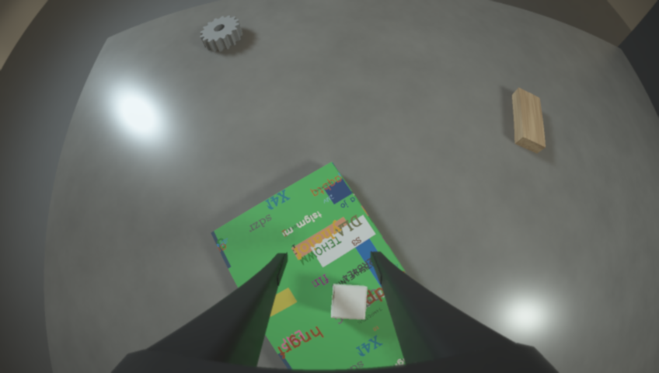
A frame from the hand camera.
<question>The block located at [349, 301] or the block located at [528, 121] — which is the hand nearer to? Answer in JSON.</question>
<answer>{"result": "block located at [349, 301]"}</answer>
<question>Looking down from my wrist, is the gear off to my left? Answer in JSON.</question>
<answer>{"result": true}</answer>
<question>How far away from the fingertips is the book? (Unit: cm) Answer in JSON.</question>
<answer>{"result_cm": 4.3}</answer>
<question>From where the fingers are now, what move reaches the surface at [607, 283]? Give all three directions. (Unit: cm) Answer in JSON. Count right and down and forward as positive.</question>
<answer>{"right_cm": 35.3, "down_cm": 8.3, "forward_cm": 2.1}</answer>
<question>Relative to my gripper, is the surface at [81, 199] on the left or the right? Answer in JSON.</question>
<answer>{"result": "left"}</answer>
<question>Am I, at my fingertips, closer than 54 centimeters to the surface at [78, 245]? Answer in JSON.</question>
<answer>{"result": true}</answer>
